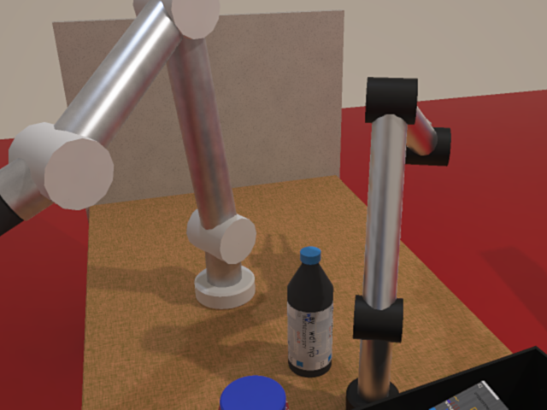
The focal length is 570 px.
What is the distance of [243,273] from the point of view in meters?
1.095

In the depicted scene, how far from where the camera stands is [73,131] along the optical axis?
0.689m

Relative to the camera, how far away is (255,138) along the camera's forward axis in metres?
1.518

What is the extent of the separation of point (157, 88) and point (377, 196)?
843 mm

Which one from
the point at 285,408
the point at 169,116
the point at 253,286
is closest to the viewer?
the point at 285,408

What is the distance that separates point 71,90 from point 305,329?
851 mm

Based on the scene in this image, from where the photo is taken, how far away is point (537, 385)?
2.479ft

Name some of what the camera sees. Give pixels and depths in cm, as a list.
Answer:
- bottle [309, 317]: 83.3 cm

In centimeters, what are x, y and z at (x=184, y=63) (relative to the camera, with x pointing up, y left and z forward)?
(20.9, 13.2, 85.1)

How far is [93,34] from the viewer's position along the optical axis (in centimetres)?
131.3

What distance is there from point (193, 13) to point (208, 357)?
53.2cm

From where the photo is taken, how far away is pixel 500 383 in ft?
2.449

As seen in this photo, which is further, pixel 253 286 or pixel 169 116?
pixel 169 116

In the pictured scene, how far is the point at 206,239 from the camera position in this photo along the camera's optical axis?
100.8cm

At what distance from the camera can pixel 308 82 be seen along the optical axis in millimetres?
1492

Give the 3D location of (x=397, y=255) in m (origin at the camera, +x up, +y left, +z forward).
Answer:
(-0.065, -0.158, 0.725)

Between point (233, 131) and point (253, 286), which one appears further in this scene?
point (233, 131)

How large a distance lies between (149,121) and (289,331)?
0.759 m
